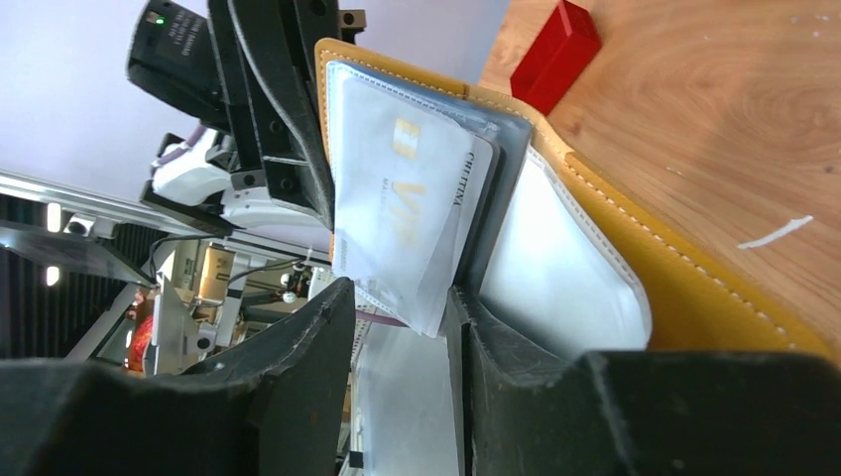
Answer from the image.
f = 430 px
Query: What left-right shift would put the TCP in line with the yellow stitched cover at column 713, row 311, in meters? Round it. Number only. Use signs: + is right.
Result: +0.06
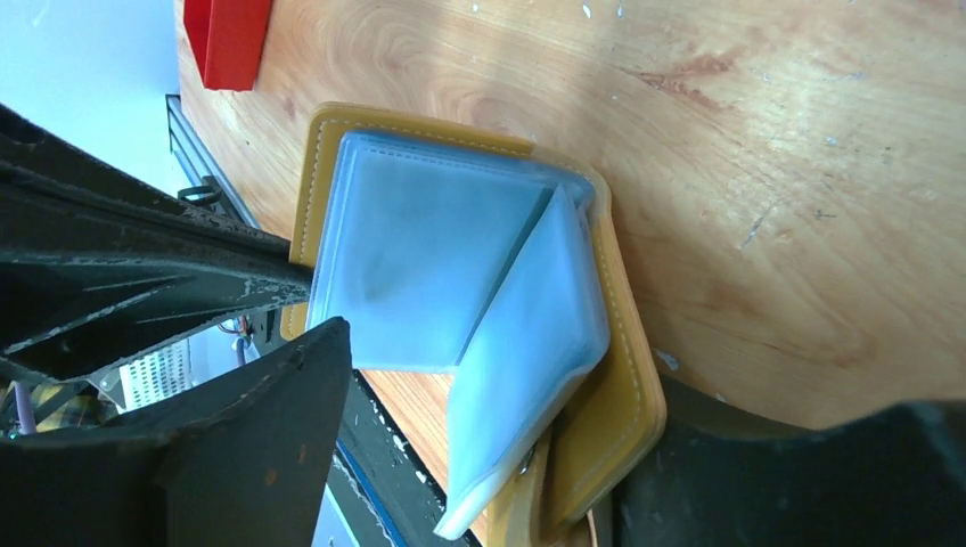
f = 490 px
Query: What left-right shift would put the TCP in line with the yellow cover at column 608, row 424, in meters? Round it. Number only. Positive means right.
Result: +0.03
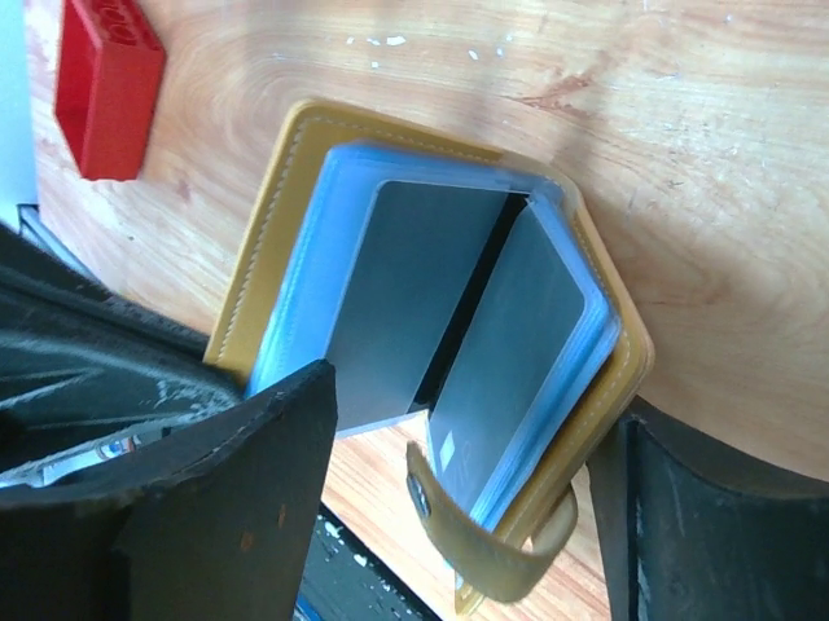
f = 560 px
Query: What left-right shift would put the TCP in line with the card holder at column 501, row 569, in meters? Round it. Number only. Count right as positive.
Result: +0.01
